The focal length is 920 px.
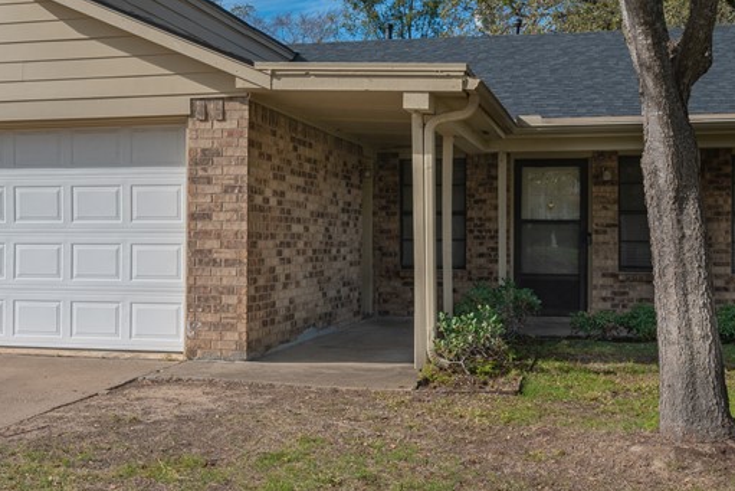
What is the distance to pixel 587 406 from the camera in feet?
24.2

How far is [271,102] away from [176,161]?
1.12 m

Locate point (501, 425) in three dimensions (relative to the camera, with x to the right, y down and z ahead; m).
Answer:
(0.93, 1.27, 6.69)

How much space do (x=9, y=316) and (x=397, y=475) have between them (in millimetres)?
5765

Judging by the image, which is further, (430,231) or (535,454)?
(430,231)

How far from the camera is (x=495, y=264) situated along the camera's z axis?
1316cm

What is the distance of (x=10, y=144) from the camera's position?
31.0 feet

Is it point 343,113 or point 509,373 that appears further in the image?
point 343,113

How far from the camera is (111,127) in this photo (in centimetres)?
924

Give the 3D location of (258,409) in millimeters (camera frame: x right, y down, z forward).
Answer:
(-836, 1240, 6964)

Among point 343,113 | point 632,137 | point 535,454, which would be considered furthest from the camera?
point 632,137

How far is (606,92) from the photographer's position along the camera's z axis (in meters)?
13.2

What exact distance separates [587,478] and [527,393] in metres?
2.46

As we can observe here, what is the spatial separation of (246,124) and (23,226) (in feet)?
8.91

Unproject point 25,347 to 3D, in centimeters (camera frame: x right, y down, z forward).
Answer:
(-362, 108, 945)

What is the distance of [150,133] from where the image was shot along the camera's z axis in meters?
9.17

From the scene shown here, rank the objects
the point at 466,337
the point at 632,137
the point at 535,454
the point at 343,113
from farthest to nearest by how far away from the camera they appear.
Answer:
1. the point at 632,137
2. the point at 343,113
3. the point at 466,337
4. the point at 535,454

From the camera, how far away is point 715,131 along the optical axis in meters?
12.0

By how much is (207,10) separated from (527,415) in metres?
8.40

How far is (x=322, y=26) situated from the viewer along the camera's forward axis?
39739 mm

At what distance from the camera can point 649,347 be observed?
11181 mm

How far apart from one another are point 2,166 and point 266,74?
10.5 ft

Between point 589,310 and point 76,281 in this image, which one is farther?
point 589,310
